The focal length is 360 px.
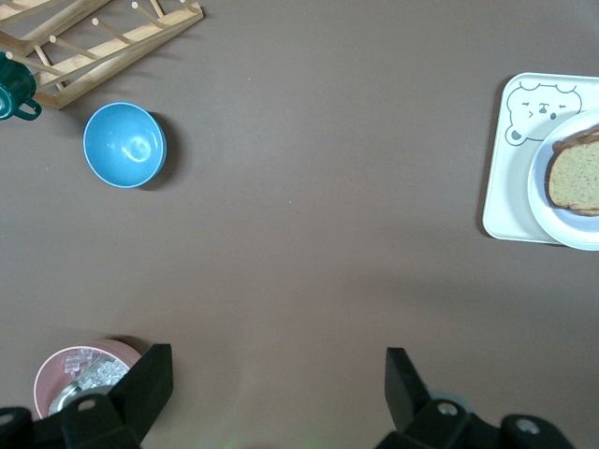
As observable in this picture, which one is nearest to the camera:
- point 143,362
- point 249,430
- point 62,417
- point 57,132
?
point 62,417

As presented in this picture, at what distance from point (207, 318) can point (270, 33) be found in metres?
0.51

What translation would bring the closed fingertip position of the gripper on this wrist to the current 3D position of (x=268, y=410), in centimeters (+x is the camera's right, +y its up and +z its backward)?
(-5.5, -28.4, -52.4)

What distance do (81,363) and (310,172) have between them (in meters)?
0.54

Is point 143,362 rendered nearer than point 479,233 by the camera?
Yes

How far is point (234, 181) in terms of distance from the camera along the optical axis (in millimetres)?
630

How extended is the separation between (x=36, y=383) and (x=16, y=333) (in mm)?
140

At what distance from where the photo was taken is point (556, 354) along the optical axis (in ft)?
2.09

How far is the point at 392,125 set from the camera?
59.9cm

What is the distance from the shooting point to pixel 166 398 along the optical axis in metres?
0.14

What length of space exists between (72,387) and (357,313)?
1.700 feet

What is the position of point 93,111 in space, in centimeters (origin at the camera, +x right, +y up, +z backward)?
(-36.6, 20.4, -62.9)

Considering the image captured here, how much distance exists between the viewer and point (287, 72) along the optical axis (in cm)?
59.8

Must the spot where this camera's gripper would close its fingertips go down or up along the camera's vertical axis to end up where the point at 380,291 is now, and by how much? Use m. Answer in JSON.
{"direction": "down", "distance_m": 0.048}

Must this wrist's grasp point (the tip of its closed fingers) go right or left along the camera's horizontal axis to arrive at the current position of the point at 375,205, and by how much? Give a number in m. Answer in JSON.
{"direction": "right", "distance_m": 0.135}

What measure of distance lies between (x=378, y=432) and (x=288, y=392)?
18.6 centimetres

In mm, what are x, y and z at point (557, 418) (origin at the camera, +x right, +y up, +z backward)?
(462, -345, -653)

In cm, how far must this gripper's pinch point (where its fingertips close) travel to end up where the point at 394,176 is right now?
49.9

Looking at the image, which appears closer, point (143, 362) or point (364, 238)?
point (143, 362)

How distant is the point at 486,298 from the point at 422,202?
8.07 inches

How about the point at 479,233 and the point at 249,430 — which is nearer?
the point at 479,233

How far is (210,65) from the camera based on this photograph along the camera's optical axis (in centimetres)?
60.5

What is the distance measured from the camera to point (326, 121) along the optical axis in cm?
60.5

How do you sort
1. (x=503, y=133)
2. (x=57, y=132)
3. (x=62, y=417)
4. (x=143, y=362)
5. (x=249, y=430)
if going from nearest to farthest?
(x=62, y=417) < (x=143, y=362) < (x=503, y=133) < (x=57, y=132) < (x=249, y=430)

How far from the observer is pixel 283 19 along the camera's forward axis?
58.6cm

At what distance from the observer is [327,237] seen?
0.63 meters

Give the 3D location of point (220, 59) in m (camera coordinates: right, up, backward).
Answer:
(-0.137, 0.283, -0.602)
